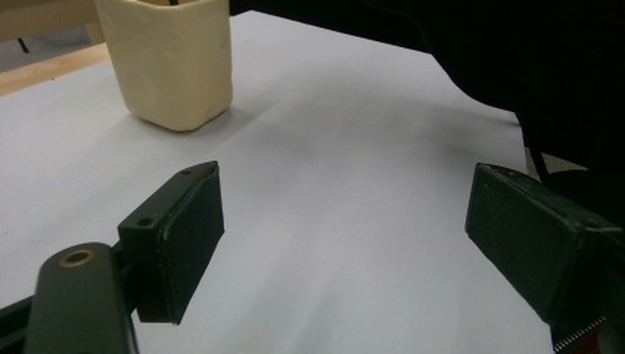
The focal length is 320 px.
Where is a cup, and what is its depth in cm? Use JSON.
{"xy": [165, 62], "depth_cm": 25.0}
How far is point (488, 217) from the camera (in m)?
0.092
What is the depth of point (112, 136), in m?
0.286
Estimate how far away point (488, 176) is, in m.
0.092
